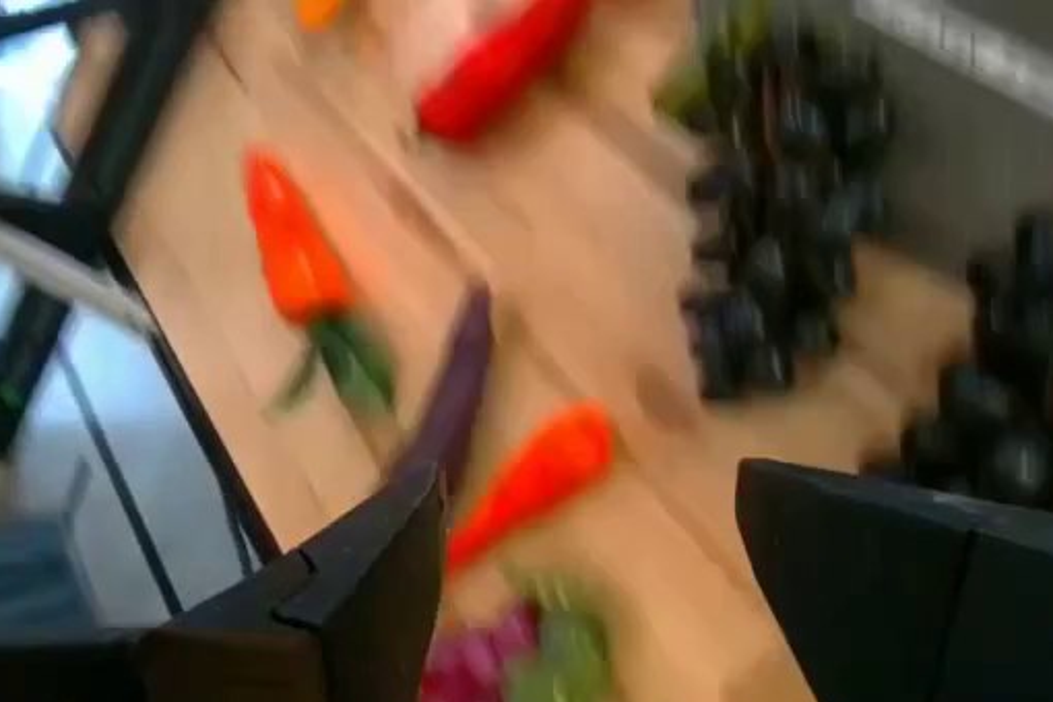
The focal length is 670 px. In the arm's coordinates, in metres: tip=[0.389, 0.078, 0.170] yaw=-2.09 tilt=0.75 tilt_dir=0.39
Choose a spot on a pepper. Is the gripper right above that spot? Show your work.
Pepper: at (517, 50)
Where the gripper would land: (841, 452)
Error right in the picture: about -0.125 m
Error up in the picture: about 0.183 m
Picture right, in the arm's axes = (cos(yaw), sin(yaw)) = (cos(-2.09), sin(-2.09)) = (-0.496, -0.868)
Picture up, in the arm's axes = (-sin(yaw), cos(yaw)) = (0.868, -0.496)
Move = error right * picture right + error up * picture up = -0.125 * (-0.496, -0.868) + 0.183 * (0.868, -0.496) = (0.221, 0.018) m
Target = tip + move = (0.389, 0.078) + (0.221, 0.018) = (0.610, 0.096) m
Length of the move = sqrt(0.221^2 + 0.018^2) = 0.222 m
Lined up (within 0.02 m)? 0.222 >= 0.02, so no
